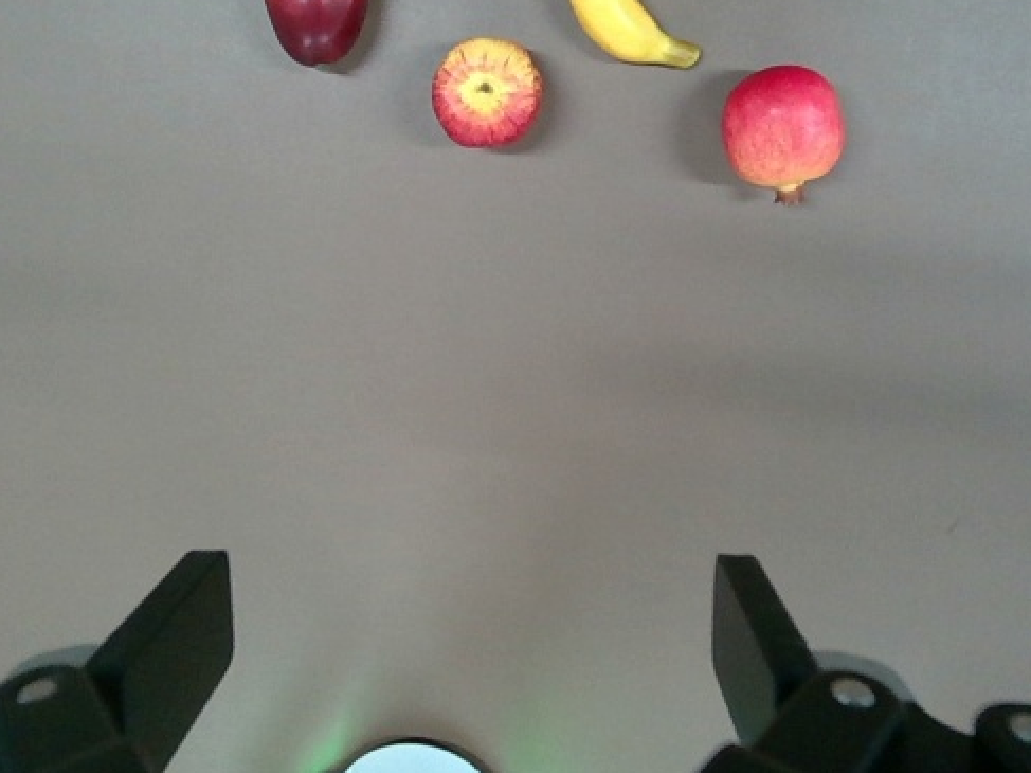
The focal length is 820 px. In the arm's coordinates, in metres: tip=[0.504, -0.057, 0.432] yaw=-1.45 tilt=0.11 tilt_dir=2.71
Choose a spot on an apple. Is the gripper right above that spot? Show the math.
Apple: at (485, 85)
Spot straight below the gripper: (544, 262)
Gap right in the image ≈ -0.033 m
Gap up in the image ≈ 0.122 m
Image right, in the arm's axes = (cos(yaw), sin(yaw)) = (cos(-1.45), sin(-1.45)) = (0.121, -0.993)
Image up, in the arm's axes = (-sin(yaw), cos(yaw)) = (0.993, 0.121)
Move = gap right × image right + gap up × image up = -0.033 × (0.121, -0.993) + 0.122 × (0.993, 0.121) = (0.117, 0.048) m
Target = tip + move = (0.504, -0.057) + (0.117, 0.048) = (0.621, -0.009) m
Length of the move = √(0.117² + 0.048²) = 0.126 m
Lined up (within 0.02 m)? 0.126 ≥ 0.02, so no
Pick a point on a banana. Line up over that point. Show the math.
Banana: at (608, 7)
Spot straight below the gripper: (544, 262)
Gap right in the image ≈ 0.045 m
Gap up in the image ≈ 0.170 m
Image right, in the arm's axes = (cos(yaw), sin(yaw)) = (cos(-1.45), sin(-1.45)) = (0.121, -0.993)
Image up, in the arm's axes = (-sin(yaw), cos(yaw)) = (0.993, 0.121)
Move = gap right × image right + gap up × image up = 0.045 × (0.121, -0.993) + 0.170 × (0.993, 0.121) = (0.174, -0.024) m
Target = tip + move = (0.504, -0.057) + (0.174, -0.024) = (0.678, -0.081) m
Length of the move = √(0.174² + (-0.024)²) = 0.176 m
Lined up before moving (within 0.02 m)? 0.176 ≥ 0.02, so no
